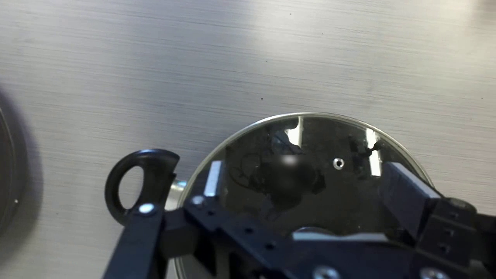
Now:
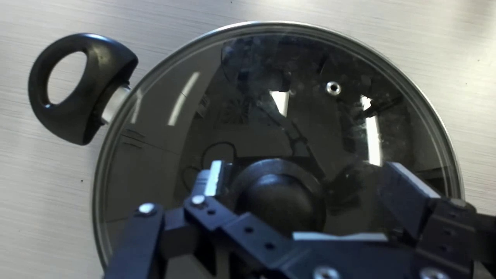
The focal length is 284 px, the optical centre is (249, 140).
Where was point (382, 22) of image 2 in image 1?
[400, 69]
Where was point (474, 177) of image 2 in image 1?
[475, 195]
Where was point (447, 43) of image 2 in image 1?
[456, 84]
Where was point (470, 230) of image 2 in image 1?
on the gripper
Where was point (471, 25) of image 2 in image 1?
[477, 68]
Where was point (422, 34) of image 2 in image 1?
[434, 78]
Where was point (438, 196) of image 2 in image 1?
on the gripper
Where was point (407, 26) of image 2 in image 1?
[421, 72]
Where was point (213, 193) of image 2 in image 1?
on the gripper
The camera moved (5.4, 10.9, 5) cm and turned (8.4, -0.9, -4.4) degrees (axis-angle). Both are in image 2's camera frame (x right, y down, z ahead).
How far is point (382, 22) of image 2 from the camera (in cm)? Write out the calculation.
In image 1: (400, 69)
Lens distortion: small
With the camera's turn undone = (400, 69) rotated by (-8.4, 0.9, 4.4) degrees = (406, 123)
Shift in y = 123 − 22 = 101 px
Pixels from centre = 123 − 140 = -17 px
Depth = (focal length × move down − pixels from centre × move ahead) / shift = (284 × 10.9 − (-17) × 5) / 101 = (3095.6 − (-85)) / 101 = 3180.6 / 101 = 31.5 cm
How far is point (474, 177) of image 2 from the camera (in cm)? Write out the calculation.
In image 1: (475, 195)
Lens distortion: small
With the camera's turn undone = (475, 195) rotated by (-8.4, 0.9, 4.4) degrees = (486, 260)
Shift in y = 260 − 177 = 83 px
Pixels from centre = 260 − 140 = 120 px
Depth = (focal length × move down − pixels from centre × move ahead) / shift = (284 × 10.9 − 120 × 5) / 83 = (3095.6 − 600) / 83 = 2495.6 / 83 = 30.1 cm
